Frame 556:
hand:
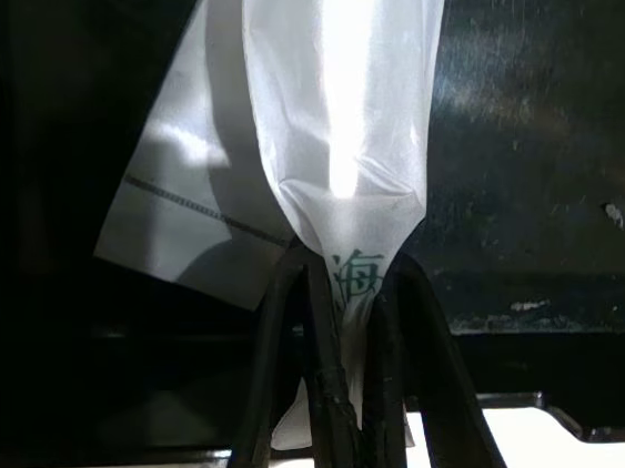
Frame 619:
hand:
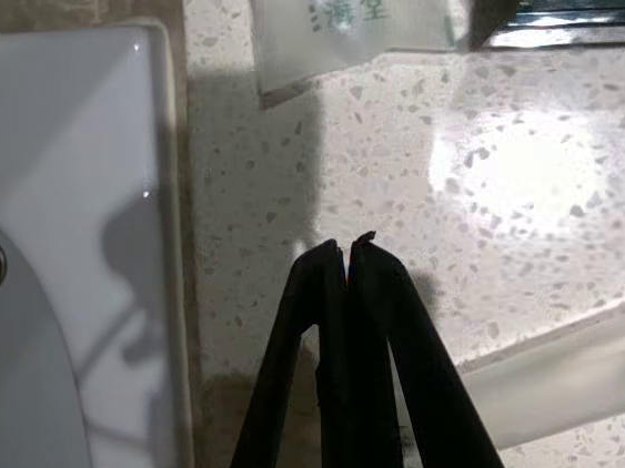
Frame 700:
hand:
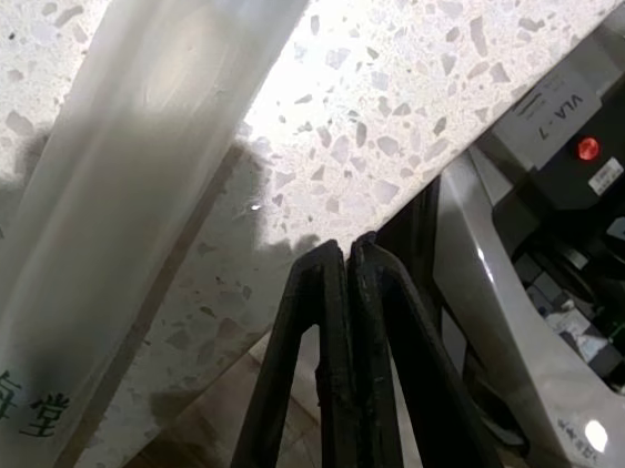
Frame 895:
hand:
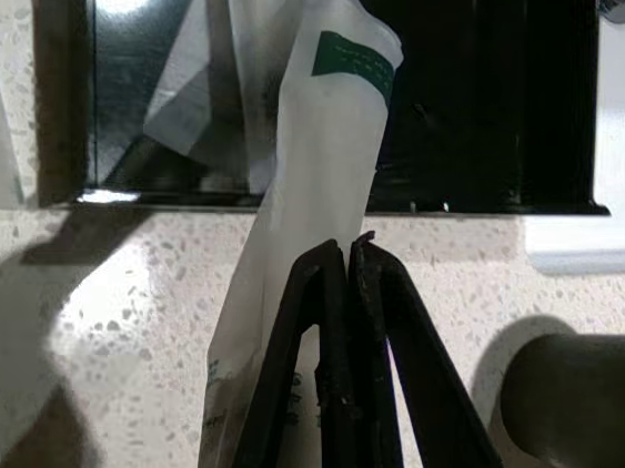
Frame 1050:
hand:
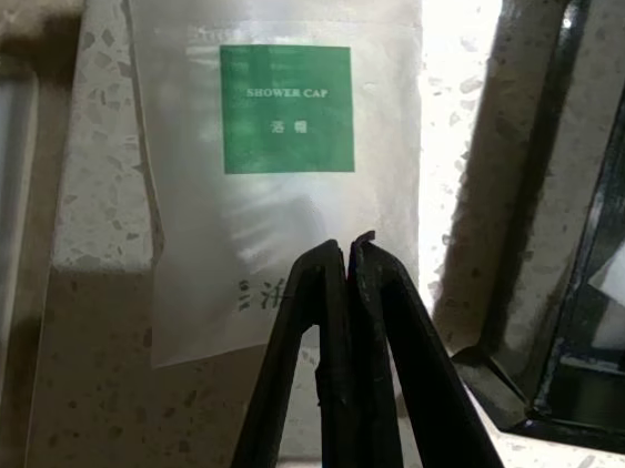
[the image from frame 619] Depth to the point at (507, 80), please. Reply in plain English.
I'd estimate 0.248 meters.

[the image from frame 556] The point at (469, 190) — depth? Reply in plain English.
Looks like 0.178 meters.

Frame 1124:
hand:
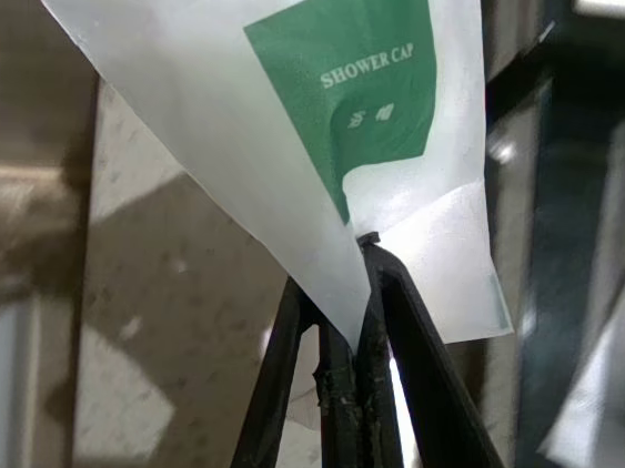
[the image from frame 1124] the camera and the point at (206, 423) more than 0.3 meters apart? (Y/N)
N

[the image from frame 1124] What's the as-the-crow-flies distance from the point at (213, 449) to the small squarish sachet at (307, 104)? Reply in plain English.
Around 0.126 meters, point to point.

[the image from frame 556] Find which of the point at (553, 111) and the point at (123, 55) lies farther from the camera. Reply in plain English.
That's the point at (553, 111).

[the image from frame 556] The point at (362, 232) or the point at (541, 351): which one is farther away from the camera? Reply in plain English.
Looks like the point at (541, 351).

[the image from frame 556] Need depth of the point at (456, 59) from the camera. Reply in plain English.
Depth: 0.170 meters.

